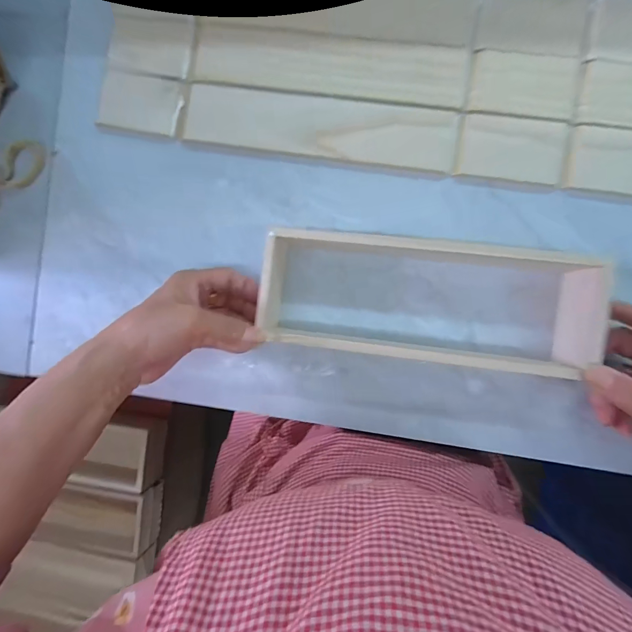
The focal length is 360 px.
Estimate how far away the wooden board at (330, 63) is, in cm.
35.4
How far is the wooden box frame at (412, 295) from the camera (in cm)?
32.0
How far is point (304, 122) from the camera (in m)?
0.36
